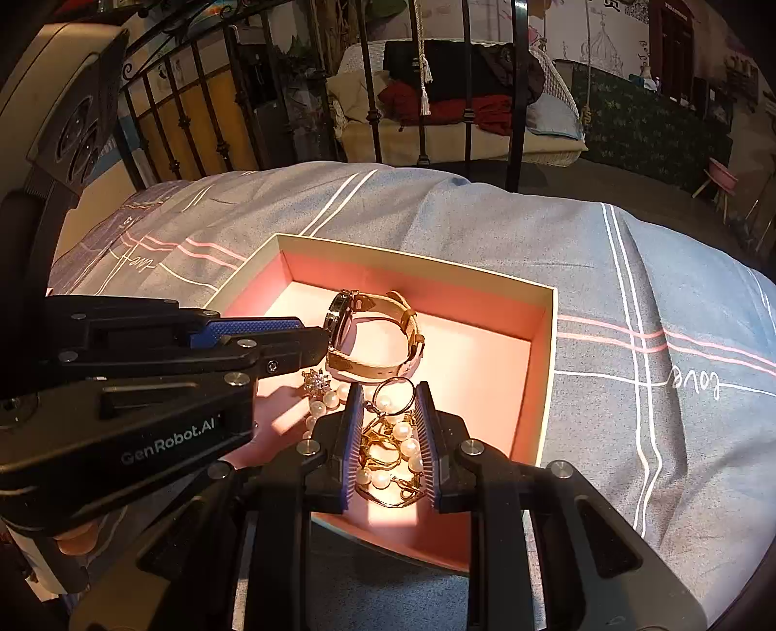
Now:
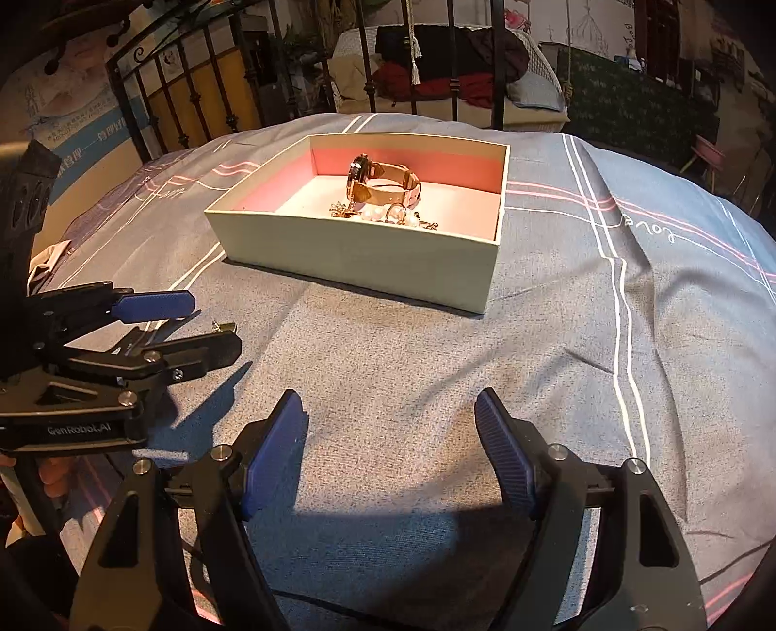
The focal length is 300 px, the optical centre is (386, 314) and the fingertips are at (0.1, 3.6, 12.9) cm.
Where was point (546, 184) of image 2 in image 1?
[587, 314]
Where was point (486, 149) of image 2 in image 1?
[524, 292]
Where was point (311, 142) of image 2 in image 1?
[280, 244]
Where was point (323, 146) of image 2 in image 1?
[296, 250]
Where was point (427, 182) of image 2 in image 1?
[432, 317]
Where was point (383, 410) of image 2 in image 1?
out of view
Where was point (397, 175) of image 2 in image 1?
[394, 311]
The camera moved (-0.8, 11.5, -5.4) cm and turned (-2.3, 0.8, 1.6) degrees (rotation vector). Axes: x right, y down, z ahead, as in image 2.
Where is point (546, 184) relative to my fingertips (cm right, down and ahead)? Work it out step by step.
Match in image 1: (587, 314)
Lens distortion: too large to triangulate
Estimated depth: about 24.3 cm
Right of the camera: about 15.6 cm
Down from the camera: about -12.7 cm
Offset = (right, down, depth) - fingertips = (15.6, -12.7, 24.3) - (0.1, 3.6, 12.9) = (15.5, -16.3, 11.4) cm
Between the fingers? no
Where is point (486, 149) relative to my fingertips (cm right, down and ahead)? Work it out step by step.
Match in image 1: (524, 292)
Lens distortion: too large to triangulate
Estimated depth: about 21.2 cm
Right of the camera: about 8.3 cm
Down from the camera: about -13.7 cm
Offset = (right, down, depth) - fingertips = (8.3, -13.7, 21.2) - (0.1, 3.6, 12.9) = (8.2, -17.3, 8.3) cm
Between the fingers? no
